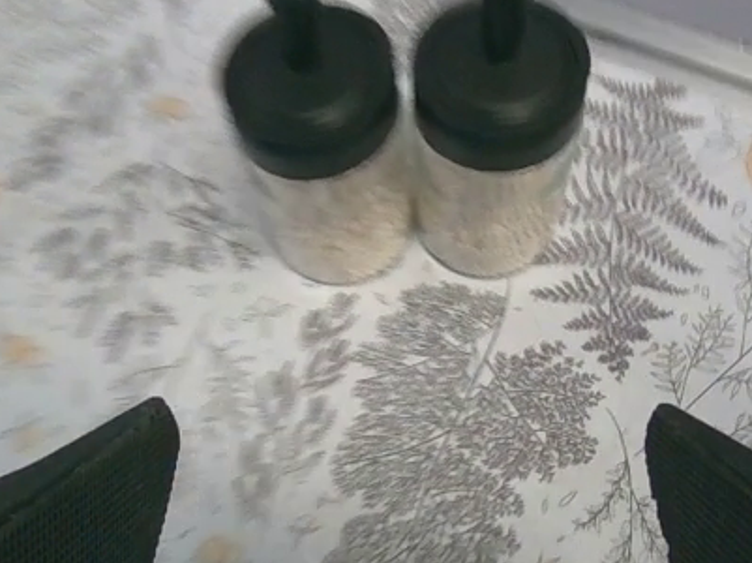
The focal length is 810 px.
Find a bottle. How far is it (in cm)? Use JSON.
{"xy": [501, 64], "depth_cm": 26.6}
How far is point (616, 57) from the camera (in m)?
0.42
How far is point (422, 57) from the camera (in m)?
0.27
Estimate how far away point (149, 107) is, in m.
0.40
